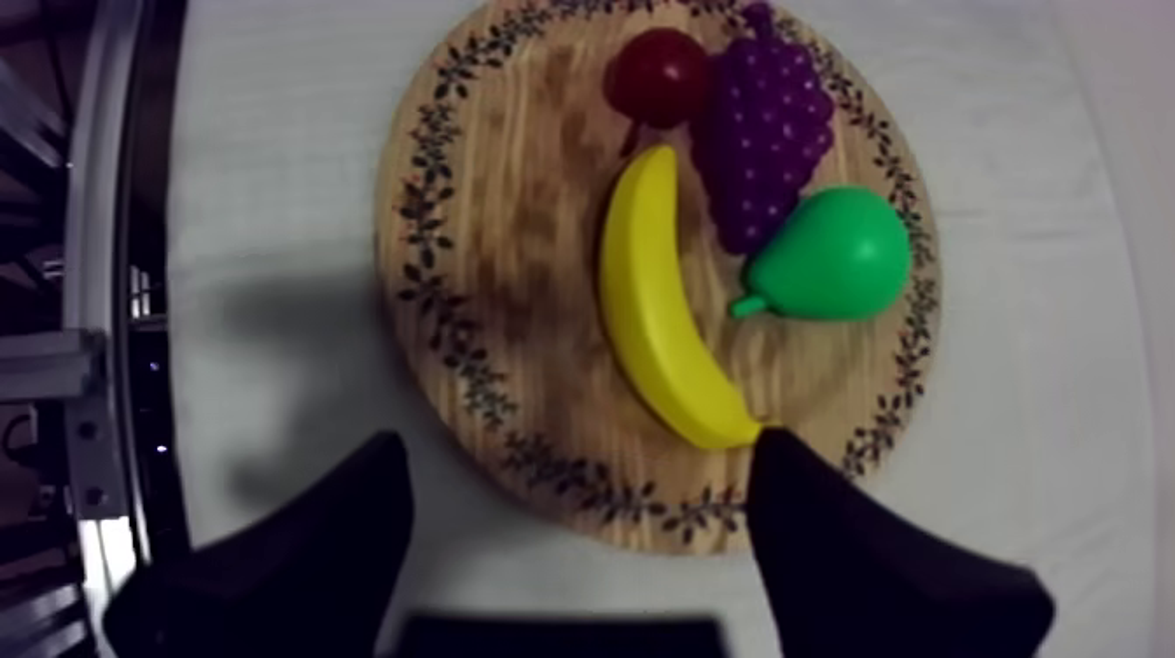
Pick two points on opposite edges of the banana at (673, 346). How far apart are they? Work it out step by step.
Real size ≈ 12.1 cm
Endpoints: (620, 178), (705, 446)
Size in pixels = sqrt((705 - 620)^2 + (446 - 178)^2) = 281 px
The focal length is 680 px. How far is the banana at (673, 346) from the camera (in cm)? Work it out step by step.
Depth = focal length * real size / size in pixels = 680 * 12.1 / 281 = 29.3 cm
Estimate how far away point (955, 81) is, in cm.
40.9
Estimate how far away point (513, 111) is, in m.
0.300
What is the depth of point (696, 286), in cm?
32.0
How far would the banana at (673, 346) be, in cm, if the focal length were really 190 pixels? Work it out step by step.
Depth = focal length * real size / size in pixels = 190 * 12.1 / 281 = 8.2 cm
